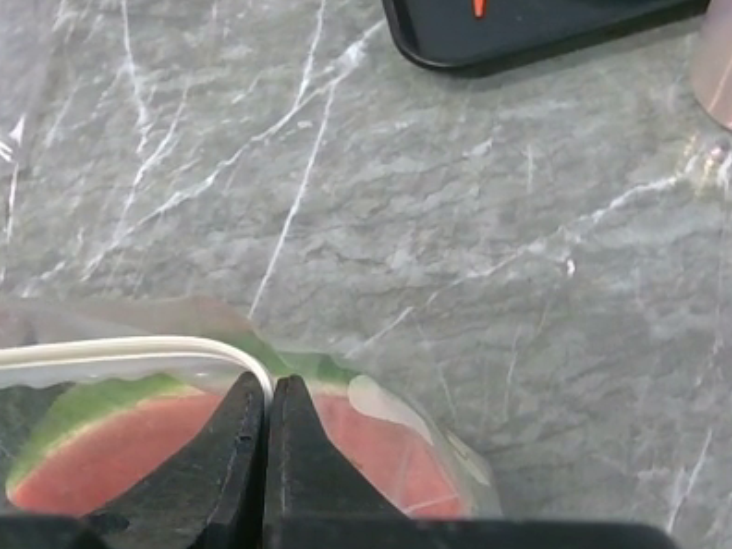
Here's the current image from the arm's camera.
Q: depth from camera for the surface at (213,170)
[cm]
A: 44.0 cm from the camera.
Q: Do you think the surface at (224,514) or the surface at (389,233) is closer to the camera?
A: The surface at (224,514), I think.
Q: How far off is the surface at (564,146) from whoever took this picture, in cm?
A: I'd estimate 40.8 cm.
Q: Checking: how far is the surface at (498,383) from my camera right now, in cm?
A: About 36.8 cm from the camera.
Q: Tell me how far it is between the surface at (389,233) and the surface at (498,383). [cm]
A: My estimate is 10.1 cm.
